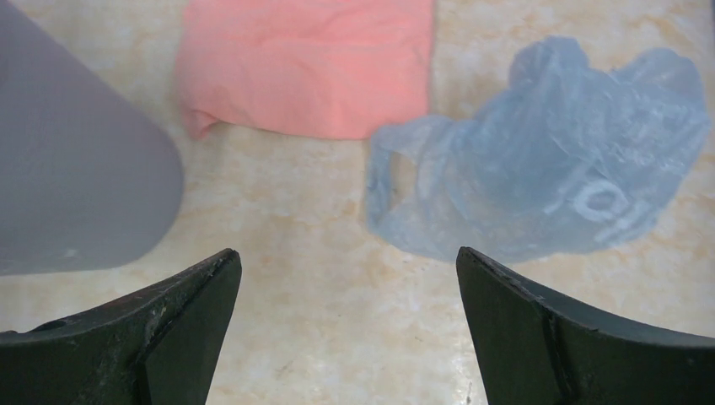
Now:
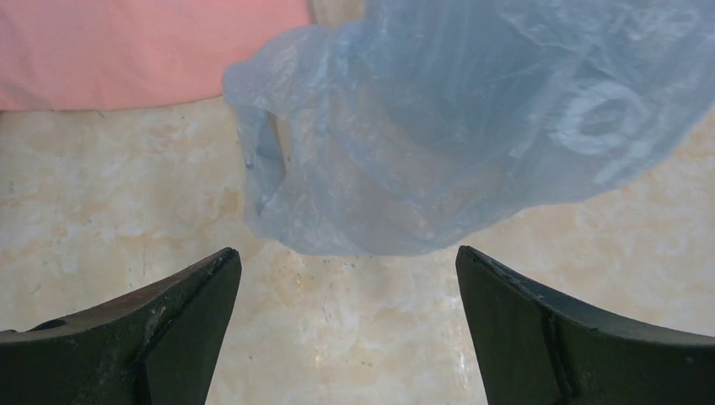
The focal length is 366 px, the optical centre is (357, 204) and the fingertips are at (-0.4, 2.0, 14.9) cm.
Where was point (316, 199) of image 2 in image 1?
[422, 215]
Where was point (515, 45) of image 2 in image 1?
[556, 152]
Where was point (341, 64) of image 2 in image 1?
[458, 141]
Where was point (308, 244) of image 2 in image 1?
[405, 243]
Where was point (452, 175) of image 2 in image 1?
[506, 216]
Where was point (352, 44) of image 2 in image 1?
[467, 132]
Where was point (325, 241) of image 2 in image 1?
[418, 245]
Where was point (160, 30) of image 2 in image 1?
[333, 94]
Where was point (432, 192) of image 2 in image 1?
[492, 225]
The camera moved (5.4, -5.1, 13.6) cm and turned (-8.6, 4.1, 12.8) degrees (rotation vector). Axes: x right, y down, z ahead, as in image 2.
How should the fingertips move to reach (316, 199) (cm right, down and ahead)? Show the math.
Same point in image 1: (422, 215)
Lens distortion: small
Without the rotation = (422, 215) rotated by (8.6, -4.1, -12.8) degrees = (391, 149)
Disparity in x = 391 − 316 = 75 px
Pixels from centre = 391 − 357 = 34 px
Depth = (focal length × move right − pixels from centre × move ahead) / disparity = (366 × 5.4 − 34 × 13.6) / 75 = (1976.4 − 462.4) / 75 = 1514 / 75 = 20.2 cm
Right of the camera = (x − centre x) × depth / focal length = (316 − 357) × 20.2 / 366 = -2.3 cm
Down from the camera = (y − centre y) × depth / focal length = (199 − 204) × 20.2 / 366 = -0.3 cm
From the fingertips = (right, down, depth) − fingertips = (-2.3, -0.3, 20.2) − (-0.4, 2.0, 14.9) = (-1.9, -2.3, 5.3) cm
Would closing now pinch that exact spot? no
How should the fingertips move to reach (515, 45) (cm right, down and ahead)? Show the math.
Same point in image 1: (556, 152)
Lens distortion: small, but the point shifts too little to triangulate reliably
Depth ≈ 15.1 cm
Right of the camera = (x − centre x) × depth / focal length = (515 − 357) × 15.1 / 366 = 6.5 cm
Down from the camera = (y − centre y) × depth / focal length = (45 − 204) × 15.1 / 366 = -6.6 cm
From the fingertips = (right, down, depth) − fingertips = (6.5, -6.6, 15.1) − (-0.4, 2.0, 14.9) = (6.9, -8.6, 0.2) cm
Would closing now pinch that exact spot? no
